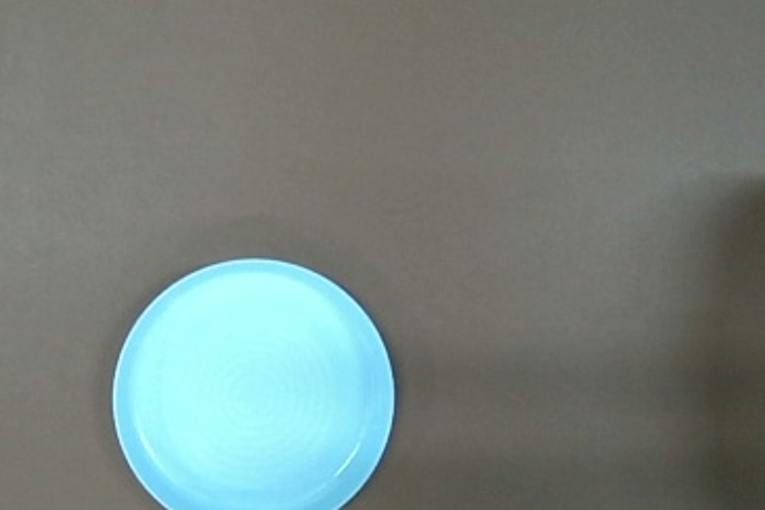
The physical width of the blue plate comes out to 0.187m.
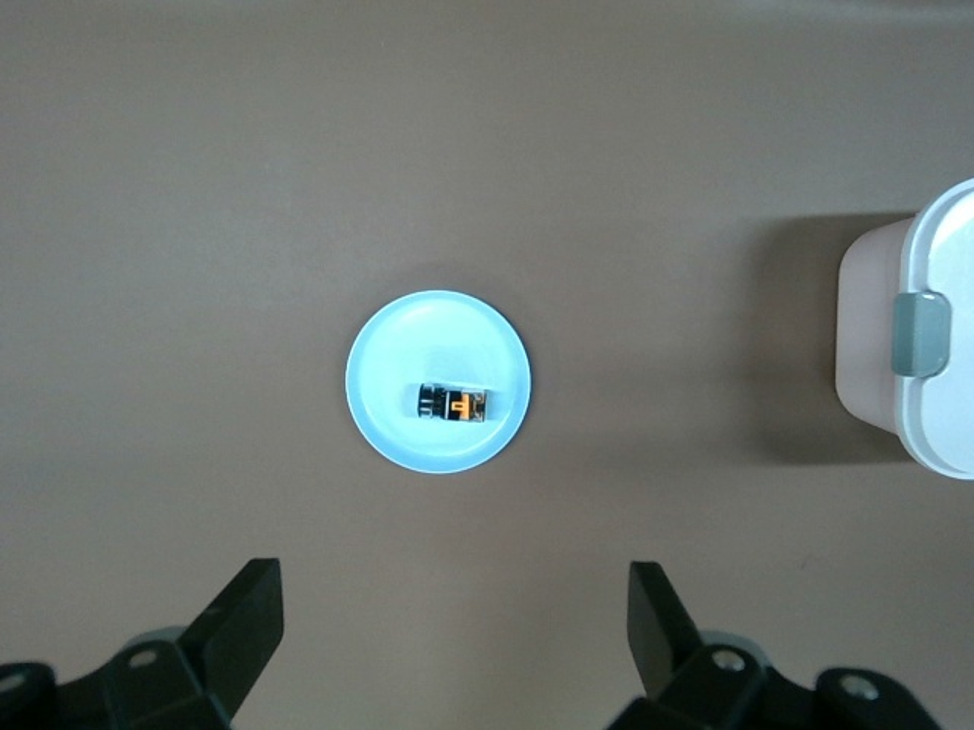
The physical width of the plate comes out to 0.188m.
